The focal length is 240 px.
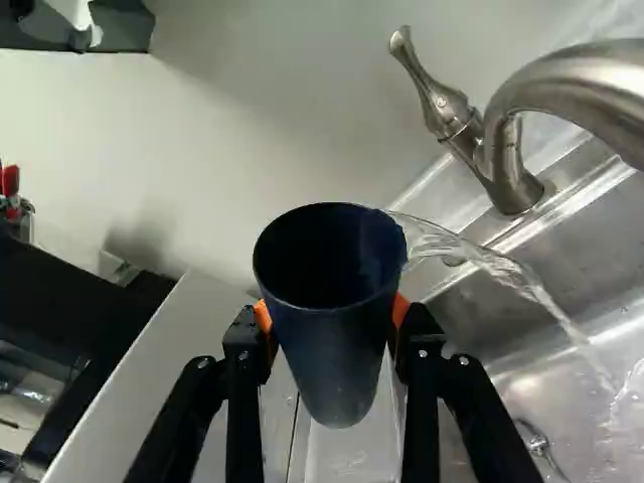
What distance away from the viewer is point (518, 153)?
234 mm

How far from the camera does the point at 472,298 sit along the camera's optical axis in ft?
1.205

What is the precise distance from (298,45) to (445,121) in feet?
0.728

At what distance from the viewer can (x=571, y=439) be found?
317 millimetres

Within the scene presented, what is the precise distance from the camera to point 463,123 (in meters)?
0.258

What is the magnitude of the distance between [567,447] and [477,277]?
0.262 m

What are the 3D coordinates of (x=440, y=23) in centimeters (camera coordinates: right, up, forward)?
(13.7, 28.7, 29.9)

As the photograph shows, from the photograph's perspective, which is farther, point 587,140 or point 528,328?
point 528,328

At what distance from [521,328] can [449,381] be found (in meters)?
0.375

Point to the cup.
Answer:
[337, 357]

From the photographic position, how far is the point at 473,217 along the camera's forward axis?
1.265 ft

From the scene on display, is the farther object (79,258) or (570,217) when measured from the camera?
(79,258)

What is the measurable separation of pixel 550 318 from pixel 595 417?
0.135 m

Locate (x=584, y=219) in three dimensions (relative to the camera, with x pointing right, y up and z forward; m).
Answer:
(0.299, 0.036, 0.279)

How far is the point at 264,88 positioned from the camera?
1.150 ft

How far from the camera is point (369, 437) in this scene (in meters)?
0.325

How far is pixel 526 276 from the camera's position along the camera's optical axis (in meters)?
0.331

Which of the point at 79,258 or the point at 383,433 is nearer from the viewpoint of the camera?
the point at 383,433
